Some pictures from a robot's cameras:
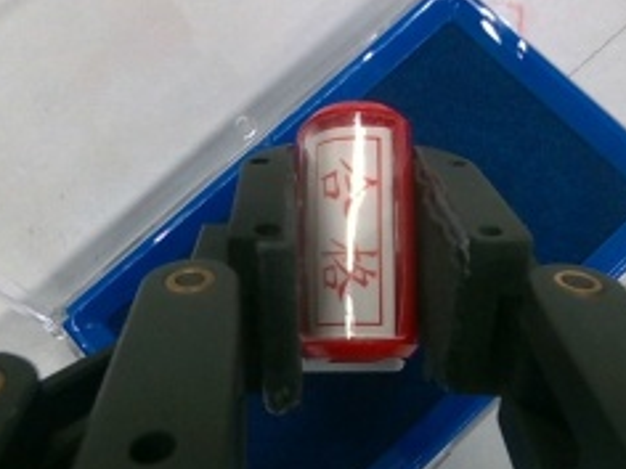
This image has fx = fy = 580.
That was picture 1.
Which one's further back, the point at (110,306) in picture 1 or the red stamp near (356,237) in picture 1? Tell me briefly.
The point at (110,306) in picture 1 is deeper.
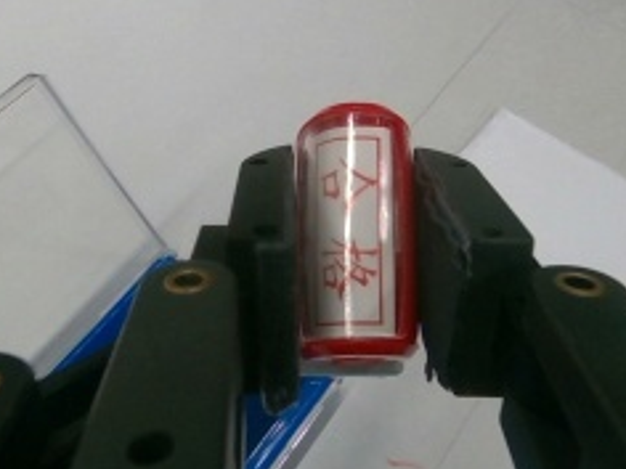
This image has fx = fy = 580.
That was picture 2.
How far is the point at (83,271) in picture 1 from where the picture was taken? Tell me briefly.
Its depth is about 156 mm.
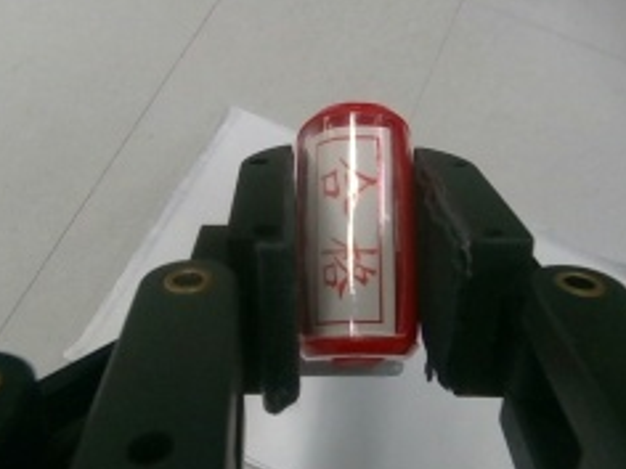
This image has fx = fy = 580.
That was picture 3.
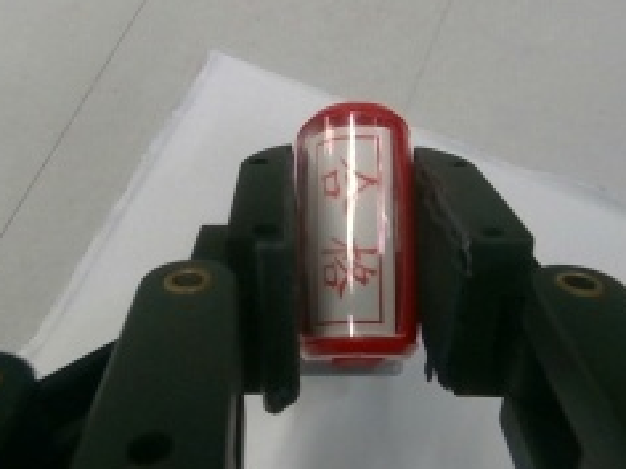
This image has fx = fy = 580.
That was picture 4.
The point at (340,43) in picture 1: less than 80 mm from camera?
no
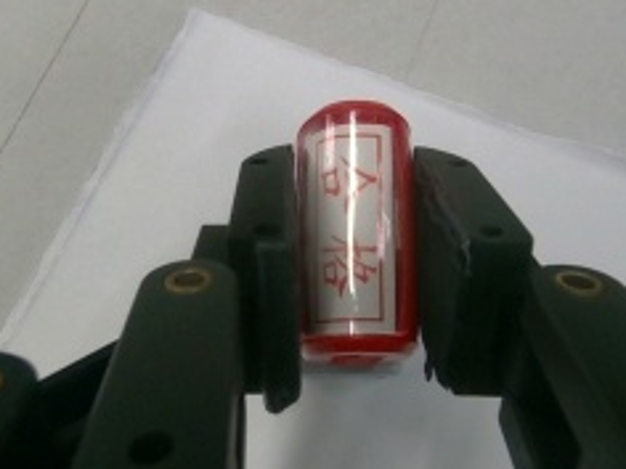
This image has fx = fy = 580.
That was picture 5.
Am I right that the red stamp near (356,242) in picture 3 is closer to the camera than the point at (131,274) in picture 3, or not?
yes
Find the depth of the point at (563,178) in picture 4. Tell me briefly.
Estimated at 168 mm.
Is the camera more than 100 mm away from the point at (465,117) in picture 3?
yes
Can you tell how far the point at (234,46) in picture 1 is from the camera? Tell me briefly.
The camera is 169 mm from the point at (234,46) in picture 1.
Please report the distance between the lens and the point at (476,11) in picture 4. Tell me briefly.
190 mm.
